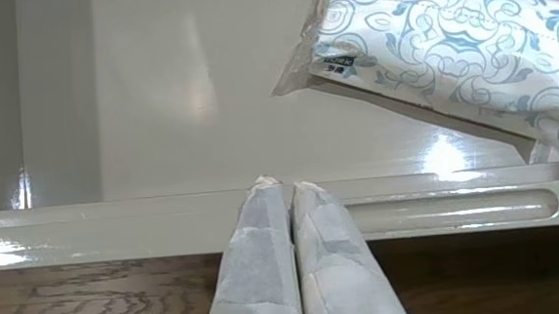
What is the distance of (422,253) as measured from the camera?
85.8cm

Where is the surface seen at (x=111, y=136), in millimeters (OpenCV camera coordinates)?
(-132, -16, 492)

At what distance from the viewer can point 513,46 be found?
0.441 m

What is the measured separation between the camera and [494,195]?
27.2 cm

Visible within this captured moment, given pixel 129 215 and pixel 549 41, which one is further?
pixel 549 41

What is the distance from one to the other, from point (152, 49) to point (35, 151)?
12.3 cm

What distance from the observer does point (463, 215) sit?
27.1 cm

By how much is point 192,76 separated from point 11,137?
14.6 centimetres

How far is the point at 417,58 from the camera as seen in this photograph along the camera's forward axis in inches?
17.62

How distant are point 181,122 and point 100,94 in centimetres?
6.9

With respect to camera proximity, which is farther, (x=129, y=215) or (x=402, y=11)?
(x=402, y=11)

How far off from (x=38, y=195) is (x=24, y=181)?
0.049 ft

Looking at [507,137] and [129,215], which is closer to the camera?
[129,215]

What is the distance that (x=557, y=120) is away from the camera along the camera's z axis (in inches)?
17.70

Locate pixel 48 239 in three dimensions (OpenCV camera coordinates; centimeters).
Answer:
(-10.0, 3.5, 26.5)

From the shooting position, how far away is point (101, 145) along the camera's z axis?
0.490m

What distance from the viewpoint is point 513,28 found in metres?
0.444

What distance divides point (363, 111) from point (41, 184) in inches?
10.08

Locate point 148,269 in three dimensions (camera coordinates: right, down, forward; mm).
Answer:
(-183, 157, 860)

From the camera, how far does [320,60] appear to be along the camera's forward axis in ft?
1.532

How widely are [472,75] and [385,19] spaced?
0.070 m
